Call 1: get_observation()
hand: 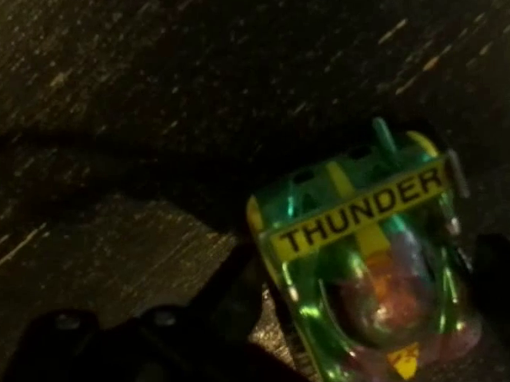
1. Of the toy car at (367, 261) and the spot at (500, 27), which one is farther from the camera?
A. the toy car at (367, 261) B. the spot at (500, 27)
B
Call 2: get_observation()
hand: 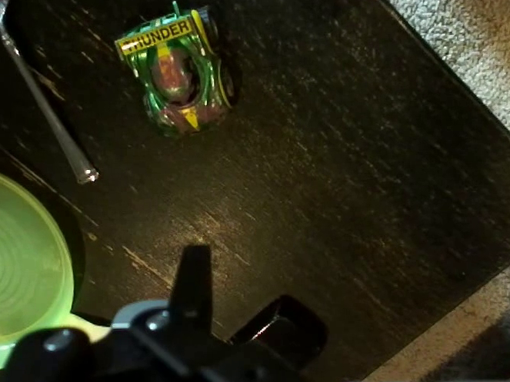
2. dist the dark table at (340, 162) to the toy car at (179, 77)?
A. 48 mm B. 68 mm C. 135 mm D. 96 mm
C
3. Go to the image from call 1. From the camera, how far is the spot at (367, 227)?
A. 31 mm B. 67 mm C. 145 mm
C
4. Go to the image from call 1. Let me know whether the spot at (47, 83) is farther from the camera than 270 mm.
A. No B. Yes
A
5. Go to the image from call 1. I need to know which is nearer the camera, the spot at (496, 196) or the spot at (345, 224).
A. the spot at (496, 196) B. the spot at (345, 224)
B
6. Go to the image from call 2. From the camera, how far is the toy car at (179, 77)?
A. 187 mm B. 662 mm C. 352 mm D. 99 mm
C
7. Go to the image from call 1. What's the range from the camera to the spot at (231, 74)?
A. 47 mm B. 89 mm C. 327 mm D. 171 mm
D
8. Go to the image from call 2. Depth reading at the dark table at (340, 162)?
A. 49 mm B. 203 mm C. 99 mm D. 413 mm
D
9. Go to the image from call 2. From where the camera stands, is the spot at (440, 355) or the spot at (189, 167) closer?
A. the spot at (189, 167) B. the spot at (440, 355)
A
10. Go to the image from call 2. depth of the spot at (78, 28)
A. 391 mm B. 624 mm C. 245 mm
A
